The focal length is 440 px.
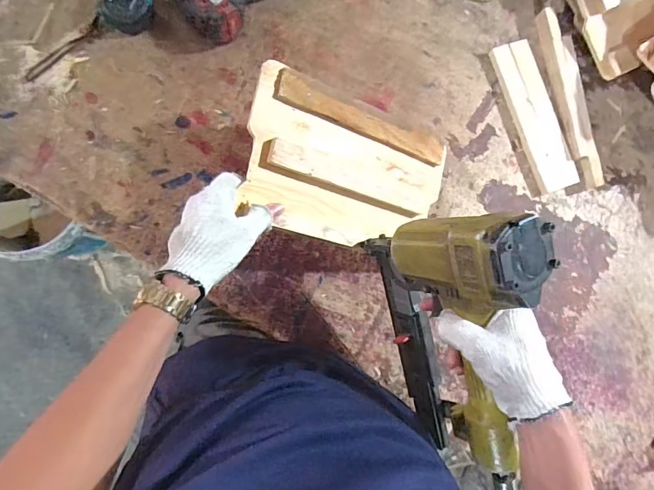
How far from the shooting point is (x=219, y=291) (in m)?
0.57

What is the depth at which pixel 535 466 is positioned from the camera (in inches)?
14.54

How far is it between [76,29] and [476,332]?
0.61 metres

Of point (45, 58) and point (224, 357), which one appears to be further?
point (45, 58)

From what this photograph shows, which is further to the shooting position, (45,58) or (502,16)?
(502,16)

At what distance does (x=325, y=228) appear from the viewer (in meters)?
0.52

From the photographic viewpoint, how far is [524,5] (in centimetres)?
67.0

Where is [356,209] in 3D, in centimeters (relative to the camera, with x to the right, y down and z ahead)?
(3.7, -4.4, 55.1)

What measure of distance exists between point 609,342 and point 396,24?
560mm

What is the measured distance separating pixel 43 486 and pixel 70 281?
103.3cm

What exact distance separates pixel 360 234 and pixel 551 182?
1.002ft

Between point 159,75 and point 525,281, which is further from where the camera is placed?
point 159,75

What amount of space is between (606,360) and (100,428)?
2.133 feet

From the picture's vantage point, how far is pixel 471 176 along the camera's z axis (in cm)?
63.6

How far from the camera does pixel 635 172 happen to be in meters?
0.67

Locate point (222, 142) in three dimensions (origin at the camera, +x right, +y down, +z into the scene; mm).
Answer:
(-143, -140, 598)

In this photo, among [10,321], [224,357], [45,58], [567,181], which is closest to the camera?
[224,357]

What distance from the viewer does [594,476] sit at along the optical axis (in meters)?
0.62

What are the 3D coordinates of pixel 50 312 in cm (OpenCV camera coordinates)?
(-76.3, 18.5, 120.3)

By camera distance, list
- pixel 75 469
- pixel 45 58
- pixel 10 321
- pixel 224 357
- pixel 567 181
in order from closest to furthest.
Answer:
pixel 75 469 → pixel 224 357 → pixel 45 58 → pixel 567 181 → pixel 10 321

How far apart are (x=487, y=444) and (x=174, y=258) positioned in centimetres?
35.6

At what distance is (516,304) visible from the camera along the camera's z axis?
36.1 cm

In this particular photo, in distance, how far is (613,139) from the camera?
66.8cm
